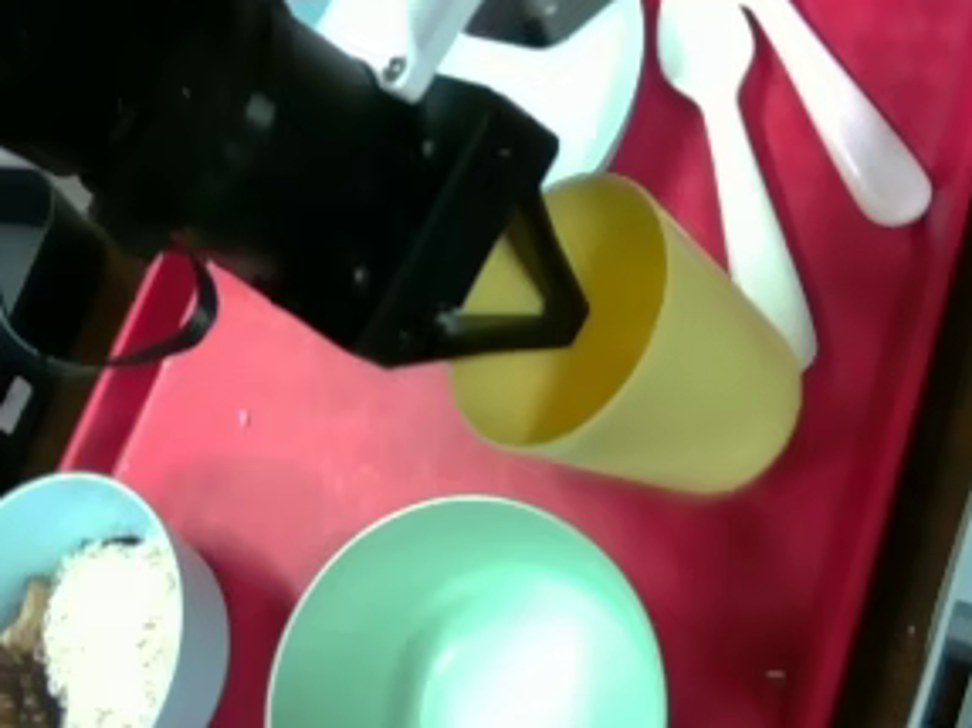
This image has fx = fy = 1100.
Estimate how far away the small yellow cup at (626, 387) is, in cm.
27.7
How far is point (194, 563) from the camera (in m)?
0.386
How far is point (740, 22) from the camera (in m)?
0.392
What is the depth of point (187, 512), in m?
0.423
